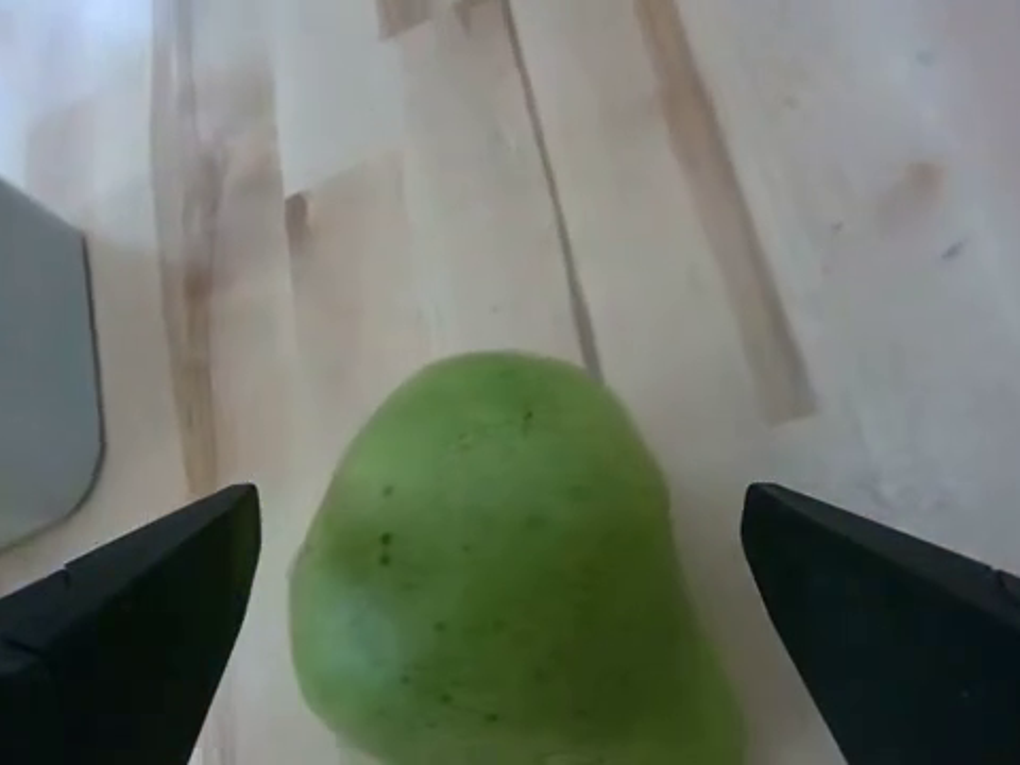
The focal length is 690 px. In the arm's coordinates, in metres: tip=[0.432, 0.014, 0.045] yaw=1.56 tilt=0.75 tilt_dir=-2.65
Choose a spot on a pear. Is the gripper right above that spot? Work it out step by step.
Pear: at (500, 555)
Going straight down, the gripper lands at: (507, 509)
Offset right in the image ≈ 0.000 m
Offset up in the image ≈ -0.007 m
Image right, in the arm's axes = (cos(yaw), sin(yaw)) = (cos(1.56), sin(1.56)) = (0.011, 1.000)
Image up, in the arm's axes = (-sin(yaw), cos(yaw)) = (-1.000, 0.011)
Move = offset right × image right + offset up × image up = 0.000 × (0.011, 1.000) + (-0.007) × (-1.000, 0.011) = (0.007, 0.000) m
Goal = tip + move = (0.432, 0.014) + (0.007, 0.000) = (0.439, 0.014) m
Length of the move = √(0.007² + 0.000²) = 0.007 m
Lined up (within 0.02 m)? 0.007 < 0.02, so yes
